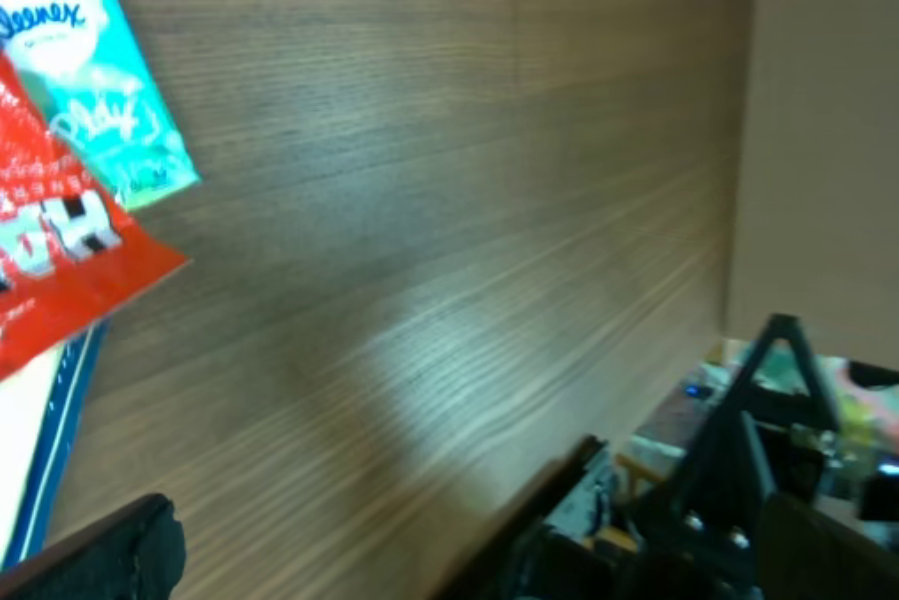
The packet at pixel x=68, y=43 lies roughly 0.190 m from the fingertips.
The Euclidean distance from the gripper fingertips to the red bag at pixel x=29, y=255 is 0.153 m.
